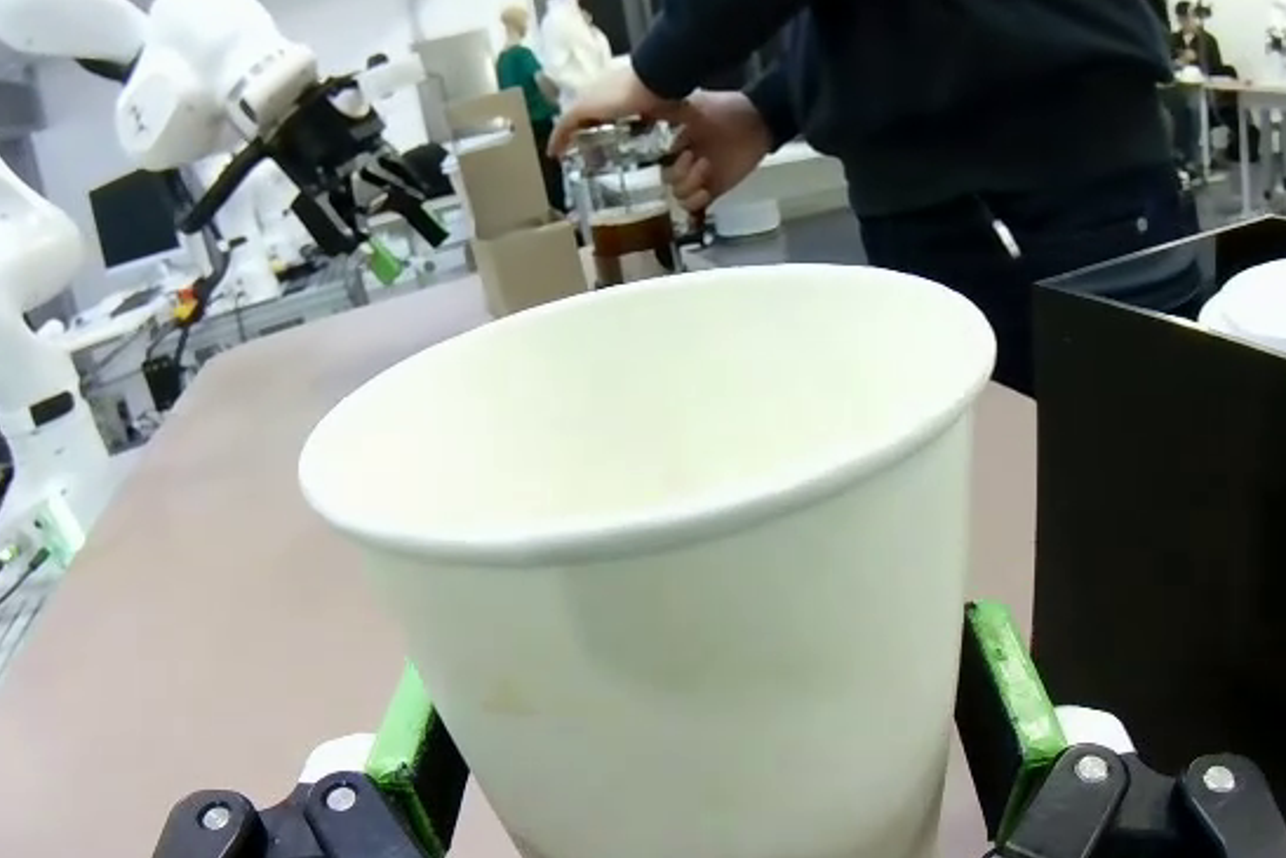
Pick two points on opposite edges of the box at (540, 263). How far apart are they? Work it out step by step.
Physical size ≈ 9.6 cm
Edges: (481, 279), (579, 254)
Size in the image = sqrt((579 - 481)^2 + (279 - 254)^2) = 101 px
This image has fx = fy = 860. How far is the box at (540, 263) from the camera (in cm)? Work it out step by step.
Depth = focal length * physical size / size in the image = 860 * 9.6 / 101 = 81.7 cm
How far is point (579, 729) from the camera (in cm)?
7.9
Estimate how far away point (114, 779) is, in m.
0.277
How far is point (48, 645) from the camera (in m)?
0.386
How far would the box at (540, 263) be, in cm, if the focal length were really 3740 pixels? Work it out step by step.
Depth = focal length * physical size / size in the image = 3740 * 9.6 / 101 = 355.5 cm
